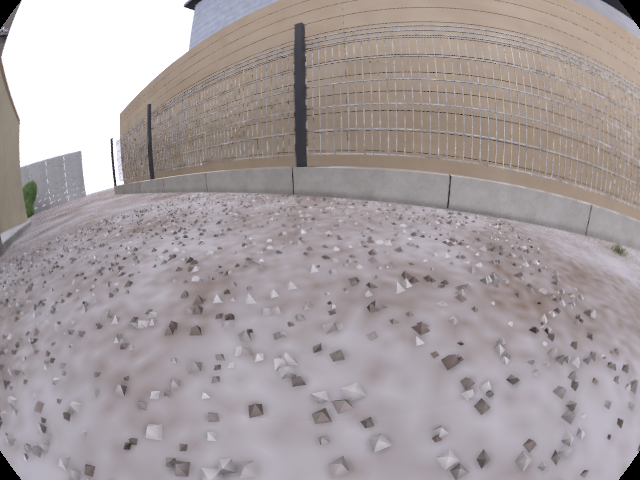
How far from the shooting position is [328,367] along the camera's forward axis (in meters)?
0.219

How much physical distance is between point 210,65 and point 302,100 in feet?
4.577

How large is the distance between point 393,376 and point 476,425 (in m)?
0.104

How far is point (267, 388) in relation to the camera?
192 millimetres

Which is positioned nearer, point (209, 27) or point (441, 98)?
point (441, 98)

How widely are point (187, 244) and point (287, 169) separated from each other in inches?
31.11

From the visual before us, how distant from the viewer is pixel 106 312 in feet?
0.866

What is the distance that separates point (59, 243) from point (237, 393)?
126.1 centimetres

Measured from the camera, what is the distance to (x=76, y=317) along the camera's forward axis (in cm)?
23.0

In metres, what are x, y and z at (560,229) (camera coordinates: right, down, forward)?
(1.117, -0.049, 0.653)

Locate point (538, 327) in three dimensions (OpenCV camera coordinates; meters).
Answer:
(0.326, 0.131, 0.216)

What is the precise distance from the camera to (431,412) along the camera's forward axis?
0.502ft

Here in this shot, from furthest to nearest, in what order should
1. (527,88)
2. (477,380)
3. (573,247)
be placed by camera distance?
(527,88) → (573,247) → (477,380)

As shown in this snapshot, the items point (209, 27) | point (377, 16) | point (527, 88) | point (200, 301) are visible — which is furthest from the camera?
point (209, 27)

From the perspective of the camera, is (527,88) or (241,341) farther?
(527,88)

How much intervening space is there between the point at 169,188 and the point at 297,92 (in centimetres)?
159.1

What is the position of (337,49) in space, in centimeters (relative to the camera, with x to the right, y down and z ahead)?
(11.1, -120.7, 111.2)

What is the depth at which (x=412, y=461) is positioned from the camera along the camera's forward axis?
0.365 ft

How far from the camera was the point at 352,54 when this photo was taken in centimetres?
109.0

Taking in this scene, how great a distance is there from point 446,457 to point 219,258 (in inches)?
20.29

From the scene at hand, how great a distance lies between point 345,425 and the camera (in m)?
0.153

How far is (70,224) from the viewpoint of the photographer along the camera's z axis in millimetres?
979

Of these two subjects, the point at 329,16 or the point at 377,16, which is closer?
the point at 377,16
